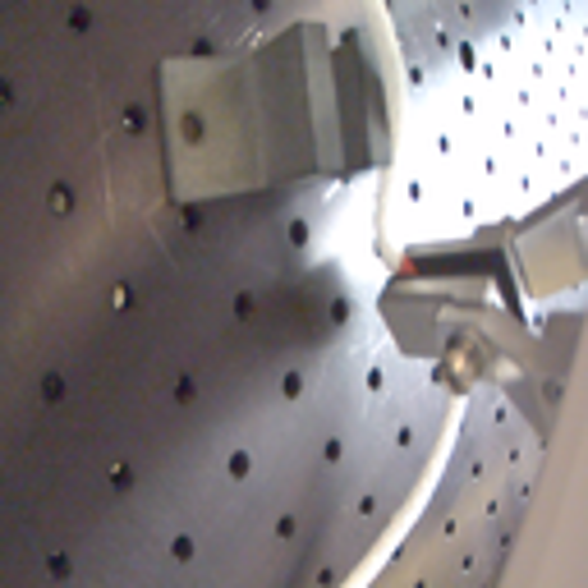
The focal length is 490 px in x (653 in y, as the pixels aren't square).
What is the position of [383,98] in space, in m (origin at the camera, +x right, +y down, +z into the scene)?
(0.022, -0.039, 0.119)

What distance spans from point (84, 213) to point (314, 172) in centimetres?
5.5

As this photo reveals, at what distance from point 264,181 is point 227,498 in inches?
2.65

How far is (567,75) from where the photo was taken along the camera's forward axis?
0.25 metres

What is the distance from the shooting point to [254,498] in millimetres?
137

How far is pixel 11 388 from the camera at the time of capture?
9.8 centimetres

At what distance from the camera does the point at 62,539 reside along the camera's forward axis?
4.13 inches

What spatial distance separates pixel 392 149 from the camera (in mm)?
121

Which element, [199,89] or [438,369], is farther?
[438,369]

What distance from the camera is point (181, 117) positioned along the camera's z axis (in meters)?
0.12

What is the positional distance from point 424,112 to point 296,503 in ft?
0.38

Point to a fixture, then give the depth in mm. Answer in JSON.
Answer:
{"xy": [259, 117], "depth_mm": 127}

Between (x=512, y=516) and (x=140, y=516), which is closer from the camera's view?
(x=140, y=516)

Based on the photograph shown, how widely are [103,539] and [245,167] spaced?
0.272 feet

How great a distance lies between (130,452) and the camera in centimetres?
11.5

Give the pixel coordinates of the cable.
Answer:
(388, 199)

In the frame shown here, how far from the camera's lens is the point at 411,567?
17.9 cm

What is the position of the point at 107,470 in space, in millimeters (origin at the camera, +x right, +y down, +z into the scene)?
(-48, 33, 112)
